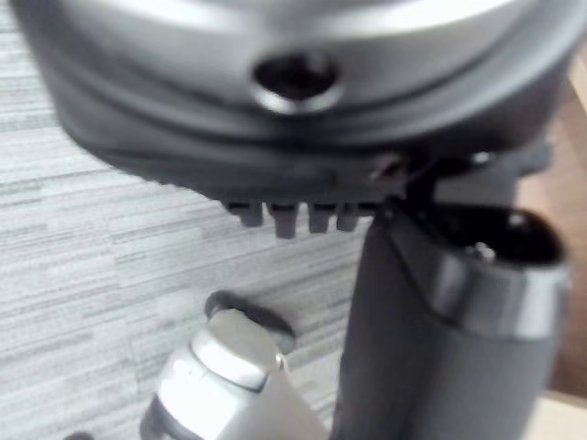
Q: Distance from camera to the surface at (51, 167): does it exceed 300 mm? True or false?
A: true
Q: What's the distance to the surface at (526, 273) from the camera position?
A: Approximately 40 mm.
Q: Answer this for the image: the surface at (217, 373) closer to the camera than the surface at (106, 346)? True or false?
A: true
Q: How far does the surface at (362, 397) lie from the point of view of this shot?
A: About 63 mm from the camera.
